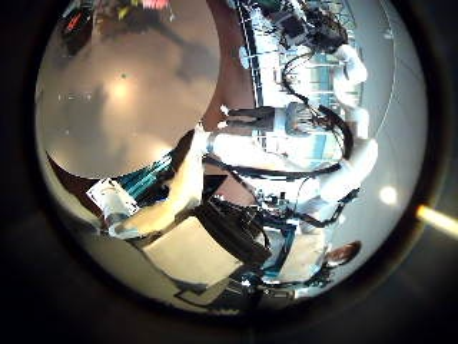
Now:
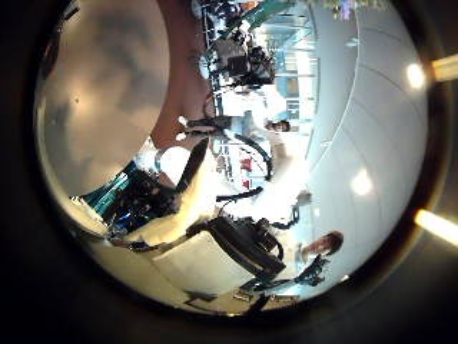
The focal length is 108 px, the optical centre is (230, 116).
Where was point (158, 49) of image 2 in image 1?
[208, 33]
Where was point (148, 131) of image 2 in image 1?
[201, 111]
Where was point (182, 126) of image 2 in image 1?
[224, 115]
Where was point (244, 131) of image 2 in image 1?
[287, 123]
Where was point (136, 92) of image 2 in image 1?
[190, 73]
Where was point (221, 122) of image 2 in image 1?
[263, 112]
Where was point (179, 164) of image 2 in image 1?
[239, 145]
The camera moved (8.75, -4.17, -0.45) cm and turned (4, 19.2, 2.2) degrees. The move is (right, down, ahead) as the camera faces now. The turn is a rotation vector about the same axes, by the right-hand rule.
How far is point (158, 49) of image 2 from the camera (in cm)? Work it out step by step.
Same point in image 1: (208, 33)
Lens distortion: too large to triangulate
Depth by eye: about 42.3 cm
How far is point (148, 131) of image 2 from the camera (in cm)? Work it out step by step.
Same point in image 1: (201, 111)
Lens distortion: too large to triangulate
Depth by eye: about 39.3 cm
